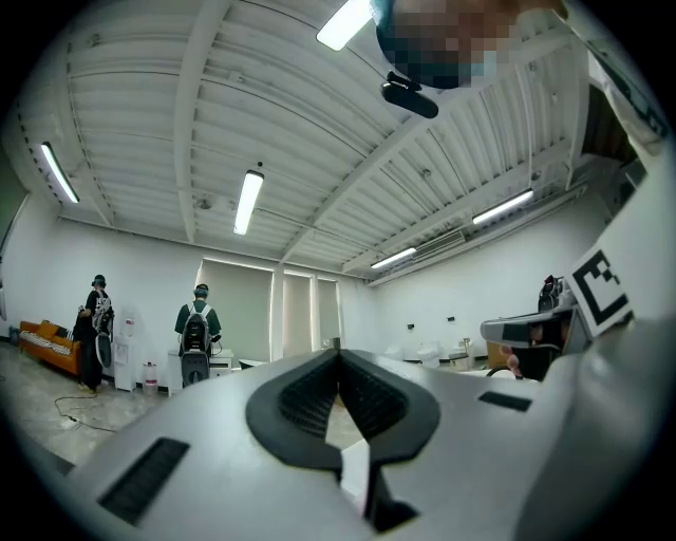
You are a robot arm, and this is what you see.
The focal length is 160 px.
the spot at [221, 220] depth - 2.35 meters
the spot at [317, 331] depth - 3.88 meters
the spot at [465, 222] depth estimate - 2.78 meters
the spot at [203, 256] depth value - 2.73 meters
